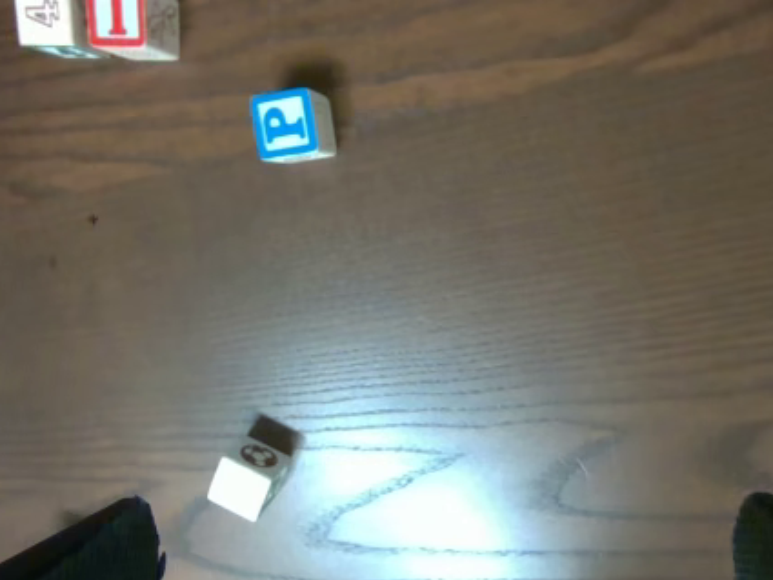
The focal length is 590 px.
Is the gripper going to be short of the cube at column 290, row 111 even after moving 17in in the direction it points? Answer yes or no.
No

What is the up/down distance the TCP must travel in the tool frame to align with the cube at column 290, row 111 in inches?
1.9in up

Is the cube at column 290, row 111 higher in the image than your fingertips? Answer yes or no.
Yes

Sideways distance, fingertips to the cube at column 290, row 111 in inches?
2.7in left

